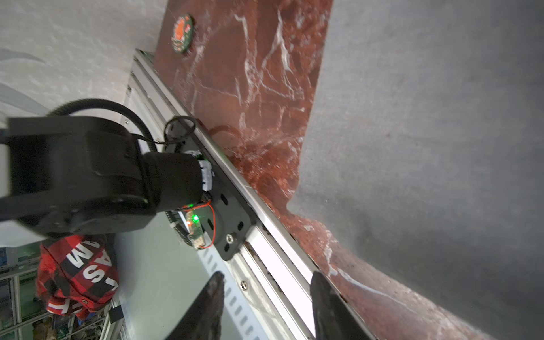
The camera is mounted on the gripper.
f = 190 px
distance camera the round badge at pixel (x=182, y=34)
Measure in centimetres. Around 27.2 cm.
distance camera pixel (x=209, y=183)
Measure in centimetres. Around 22.9 cm.
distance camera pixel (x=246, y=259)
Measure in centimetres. Around 21.1 cm.
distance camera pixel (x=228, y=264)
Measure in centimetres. Around 22.8 cm.
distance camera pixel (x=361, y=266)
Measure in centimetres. Around 14.2 cm.
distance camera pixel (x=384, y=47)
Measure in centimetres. Around 11.2 cm.
